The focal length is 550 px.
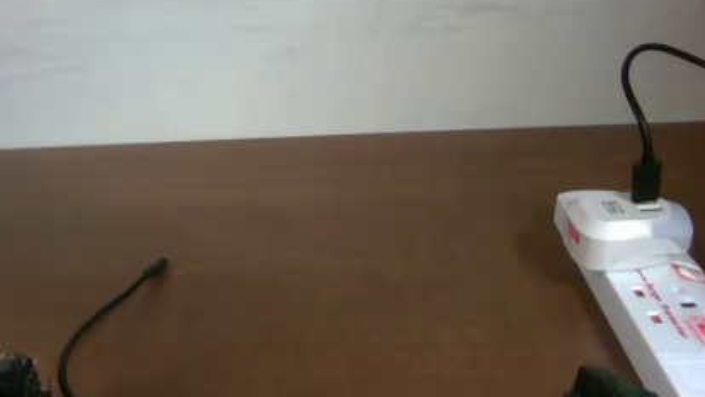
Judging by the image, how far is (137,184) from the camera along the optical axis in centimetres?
54.4

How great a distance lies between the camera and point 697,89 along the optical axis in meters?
0.608

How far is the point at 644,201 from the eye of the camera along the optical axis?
0.361 m

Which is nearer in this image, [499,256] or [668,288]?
[668,288]

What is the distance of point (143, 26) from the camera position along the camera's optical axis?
22.37 inches

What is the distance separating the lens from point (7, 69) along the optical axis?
58.8cm

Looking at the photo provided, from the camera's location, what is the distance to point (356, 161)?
0.571 metres

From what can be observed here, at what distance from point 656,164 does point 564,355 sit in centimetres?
13.1

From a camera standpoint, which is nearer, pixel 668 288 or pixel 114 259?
pixel 668 288

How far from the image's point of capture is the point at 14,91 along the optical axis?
60.0cm

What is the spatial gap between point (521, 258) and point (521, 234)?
3.2 centimetres

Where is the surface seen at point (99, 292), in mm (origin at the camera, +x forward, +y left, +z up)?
(397, 188, -69)

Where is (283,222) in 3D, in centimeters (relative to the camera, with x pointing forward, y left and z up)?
(47.2, 6.0, -2.0)

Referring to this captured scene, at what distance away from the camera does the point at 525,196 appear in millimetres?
496

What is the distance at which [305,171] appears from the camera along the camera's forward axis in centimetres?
55.6

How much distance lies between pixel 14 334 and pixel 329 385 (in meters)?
0.221

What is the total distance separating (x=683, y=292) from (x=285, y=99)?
41.5cm

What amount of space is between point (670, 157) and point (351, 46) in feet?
1.079

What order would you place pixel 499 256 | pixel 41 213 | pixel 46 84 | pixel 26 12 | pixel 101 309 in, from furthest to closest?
pixel 46 84
pixel 26 12
pixel 41 213
pixel 499 256
pixel 101 309

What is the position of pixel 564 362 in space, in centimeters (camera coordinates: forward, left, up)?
(33.0, -12.1, -9.4)

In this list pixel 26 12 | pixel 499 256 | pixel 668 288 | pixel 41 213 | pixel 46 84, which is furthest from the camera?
pixel 46 84

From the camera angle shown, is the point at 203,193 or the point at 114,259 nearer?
the point at 114,259

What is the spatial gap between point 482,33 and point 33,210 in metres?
0.481
